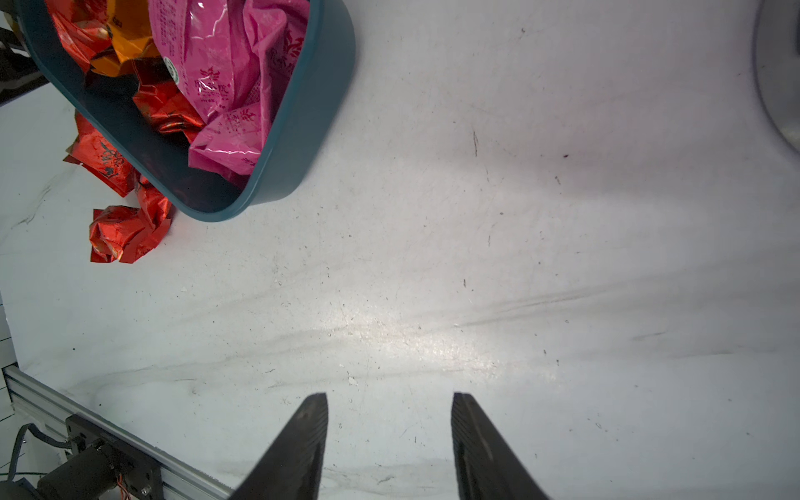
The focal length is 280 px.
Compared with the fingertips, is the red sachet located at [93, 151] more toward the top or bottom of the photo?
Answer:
top
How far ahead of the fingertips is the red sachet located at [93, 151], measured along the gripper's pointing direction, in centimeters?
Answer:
about 18.9 centimeters
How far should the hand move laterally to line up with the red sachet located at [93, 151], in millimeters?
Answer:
left 263 millimeters
